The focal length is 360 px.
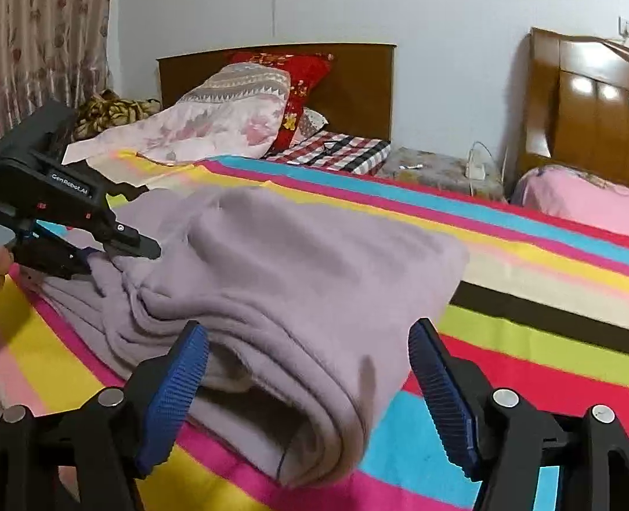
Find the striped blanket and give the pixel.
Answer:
(567, 318)

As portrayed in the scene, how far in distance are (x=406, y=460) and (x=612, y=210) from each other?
40.95 inches

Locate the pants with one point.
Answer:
(283, 271)

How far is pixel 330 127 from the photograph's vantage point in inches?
64.41

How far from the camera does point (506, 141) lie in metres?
1.36

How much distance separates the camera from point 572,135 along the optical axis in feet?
3.51

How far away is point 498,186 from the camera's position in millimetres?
1181

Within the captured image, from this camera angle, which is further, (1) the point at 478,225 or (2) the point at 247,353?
(1) the point at 478,225

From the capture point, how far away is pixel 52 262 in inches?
9.30

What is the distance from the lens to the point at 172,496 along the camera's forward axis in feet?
0.48

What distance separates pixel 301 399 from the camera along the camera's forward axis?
0.13 m

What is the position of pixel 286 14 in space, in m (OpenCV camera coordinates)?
(-0.133, -1.182, 1.476)

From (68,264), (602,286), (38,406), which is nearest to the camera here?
(38,406)

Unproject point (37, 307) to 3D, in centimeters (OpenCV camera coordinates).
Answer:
(-25.8, 5.2, 26.1)

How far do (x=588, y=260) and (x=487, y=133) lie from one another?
1.24 meters

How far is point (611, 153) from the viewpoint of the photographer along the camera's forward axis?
3.317 feet

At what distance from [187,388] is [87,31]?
256.8 centimetres

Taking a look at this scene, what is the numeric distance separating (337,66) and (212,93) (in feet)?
1.89

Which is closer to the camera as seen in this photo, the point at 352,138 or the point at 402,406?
the point at 402,406

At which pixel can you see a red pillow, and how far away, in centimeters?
(300,86), 139.1 centimeters
